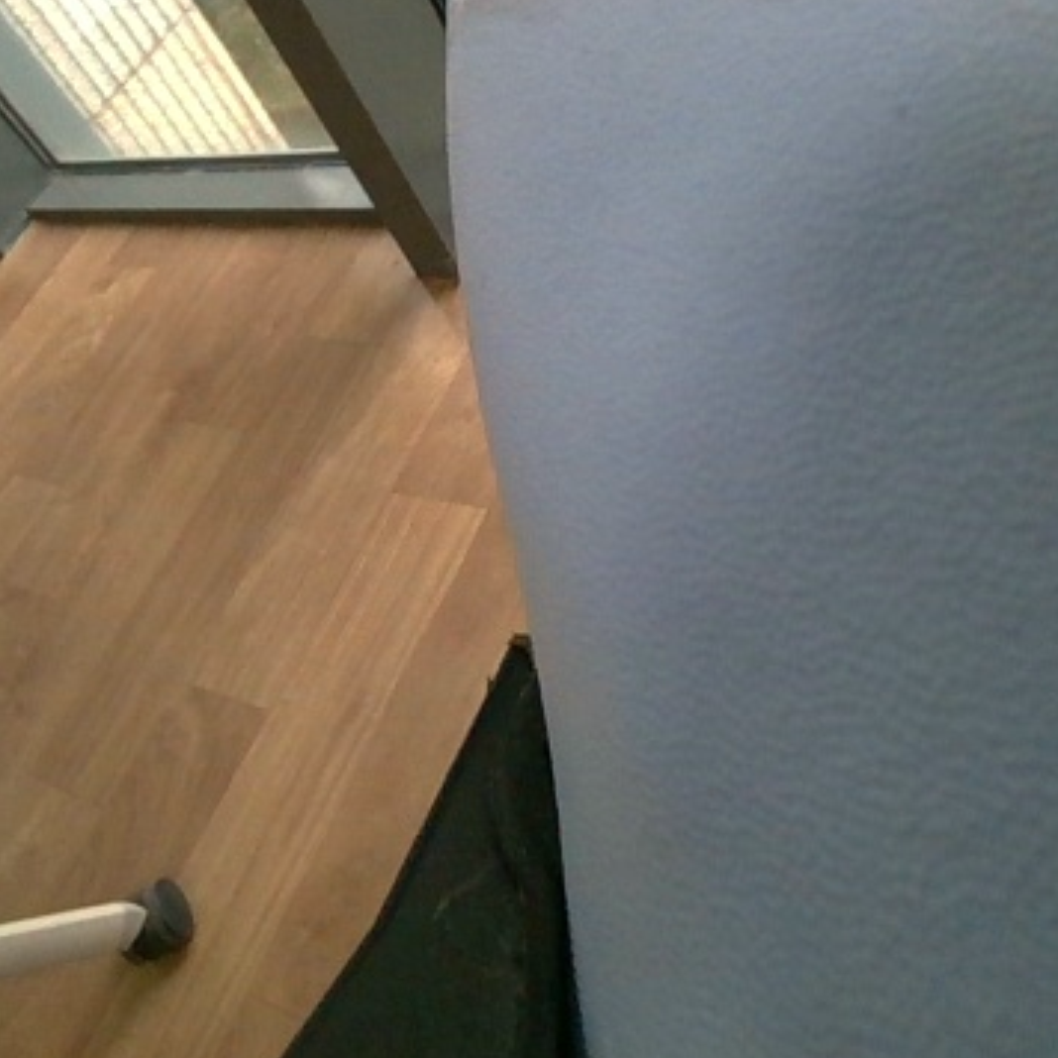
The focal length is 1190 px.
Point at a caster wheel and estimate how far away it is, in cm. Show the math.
Position in the image: (167, 913)
Edge pixels: (158, 881), (158, 958)
Size in pixels = 958 - 881 = 77 px
Real size: about 5.0 cm
Depth = focal length * real size / size in pixels = 1190 * 5.0 / 77 = 77.3 cm
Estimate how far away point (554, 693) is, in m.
0.074
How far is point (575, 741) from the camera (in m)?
0.072
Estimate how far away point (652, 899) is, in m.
0.066
